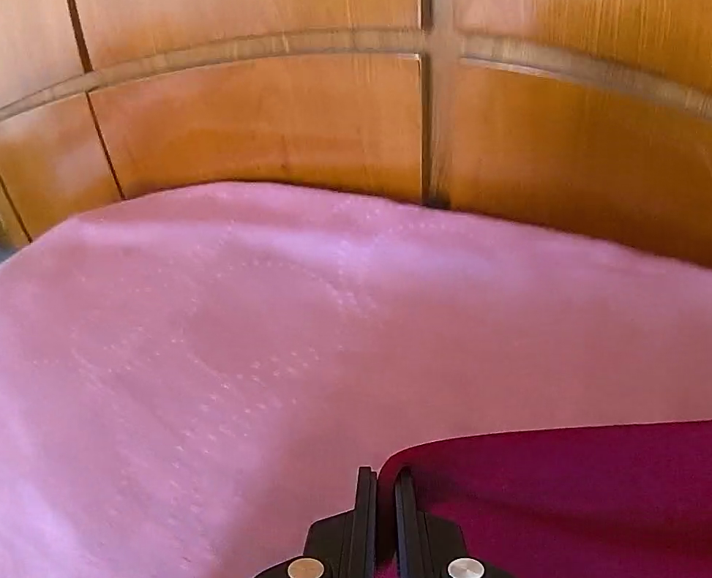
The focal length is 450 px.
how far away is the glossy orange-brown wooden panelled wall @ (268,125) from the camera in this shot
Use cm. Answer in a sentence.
The glossy orange-brown wooden panelled wall @ (268,125) lies at roughly 40.9 centimetres from the camera.

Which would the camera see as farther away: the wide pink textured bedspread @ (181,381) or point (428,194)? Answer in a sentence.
Comparing the wide pink textured bedspread @ (181,381) with point (428,194), the object at greater depth is point (428,194).

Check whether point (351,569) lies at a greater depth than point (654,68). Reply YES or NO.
NO.

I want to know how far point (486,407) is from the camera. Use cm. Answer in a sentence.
Along the camera's viewing axis, point (486,407) is 20.4 centimetres out.

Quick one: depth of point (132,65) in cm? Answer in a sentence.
Point (132,65) is at a depth of 41.1 centimetres.

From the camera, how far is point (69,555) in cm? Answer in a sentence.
Point (69,555) appears at a camera distance of 16.0 centimetres.

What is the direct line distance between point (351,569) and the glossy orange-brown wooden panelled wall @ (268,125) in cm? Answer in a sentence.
The vector from point (351,569) to the glossy orange-brown wooden panelled wall @ (268,125) has a length of 40.4 centimetres.

